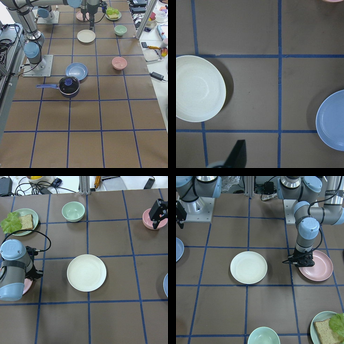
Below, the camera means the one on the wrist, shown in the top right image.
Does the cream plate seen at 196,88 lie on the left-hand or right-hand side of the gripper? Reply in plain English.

The side of the gripper that the cream plate seen at 196,88 is on is the left.

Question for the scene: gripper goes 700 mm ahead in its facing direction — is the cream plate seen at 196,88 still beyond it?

nope

